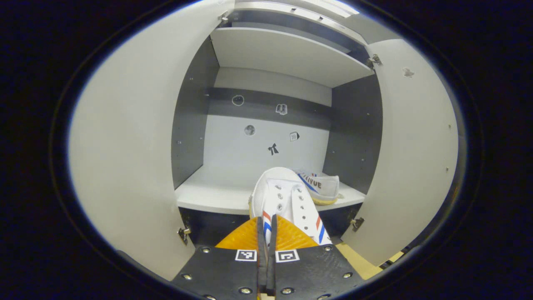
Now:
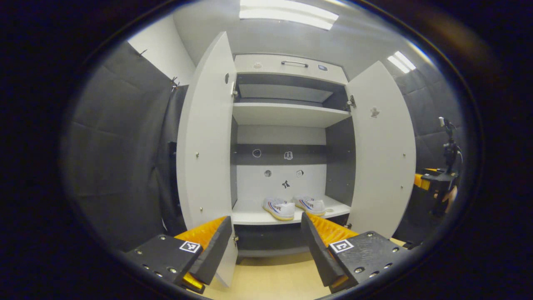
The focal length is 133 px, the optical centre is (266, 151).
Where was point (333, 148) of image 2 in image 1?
[340, 112]
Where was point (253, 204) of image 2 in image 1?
[224, 174]
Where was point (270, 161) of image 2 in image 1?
[256, 113]
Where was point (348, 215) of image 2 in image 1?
[360, 205]
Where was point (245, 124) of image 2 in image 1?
[229, 66]
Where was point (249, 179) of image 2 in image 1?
[222, 135]
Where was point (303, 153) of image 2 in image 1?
[302, 110]
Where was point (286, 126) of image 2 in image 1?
[284, 73]
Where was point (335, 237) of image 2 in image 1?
on the gripper
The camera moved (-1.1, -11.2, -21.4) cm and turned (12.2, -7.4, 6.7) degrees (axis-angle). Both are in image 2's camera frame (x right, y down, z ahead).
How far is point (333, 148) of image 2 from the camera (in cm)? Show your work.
Same point in image 1: (340, 112)
Lens distortion: too large to triangulate
Depth by eye ≈ 66.5 cm
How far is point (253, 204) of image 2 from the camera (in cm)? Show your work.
Same point in image 1: (224, 174)
Lens distortion: too large to triangulate
Depth by eye ≈ 62.7 cm
